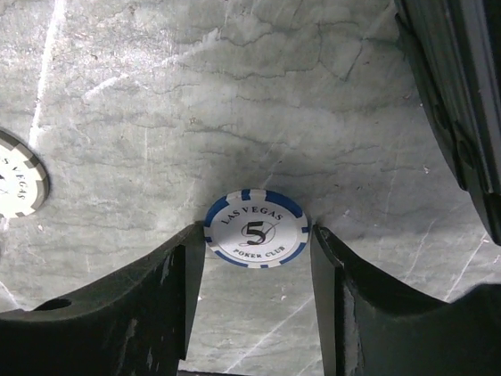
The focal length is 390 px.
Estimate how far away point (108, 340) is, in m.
0.064
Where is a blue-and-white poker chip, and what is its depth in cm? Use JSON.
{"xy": [256, 226], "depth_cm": 14.5}
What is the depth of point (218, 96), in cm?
11.5
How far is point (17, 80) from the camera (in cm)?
11.3
